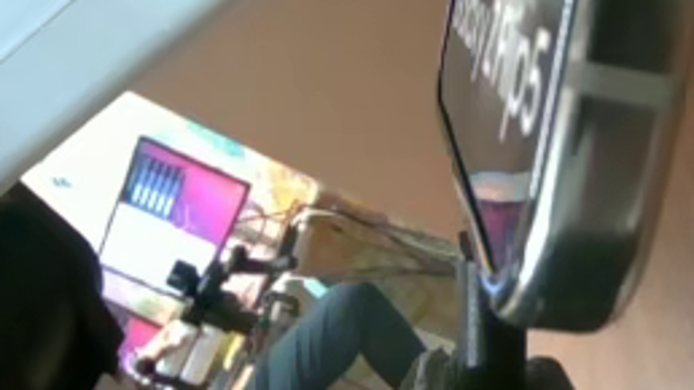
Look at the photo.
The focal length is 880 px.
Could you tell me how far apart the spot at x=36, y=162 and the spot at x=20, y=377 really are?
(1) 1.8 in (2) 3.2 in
2
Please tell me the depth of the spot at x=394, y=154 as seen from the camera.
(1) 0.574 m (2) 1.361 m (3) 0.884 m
3
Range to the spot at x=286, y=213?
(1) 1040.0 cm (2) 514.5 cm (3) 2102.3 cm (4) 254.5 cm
4
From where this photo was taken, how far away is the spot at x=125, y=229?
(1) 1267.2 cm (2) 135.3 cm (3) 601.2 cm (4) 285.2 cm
4
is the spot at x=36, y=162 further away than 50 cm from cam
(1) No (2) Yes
1
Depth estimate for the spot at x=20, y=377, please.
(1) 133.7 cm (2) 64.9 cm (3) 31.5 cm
3
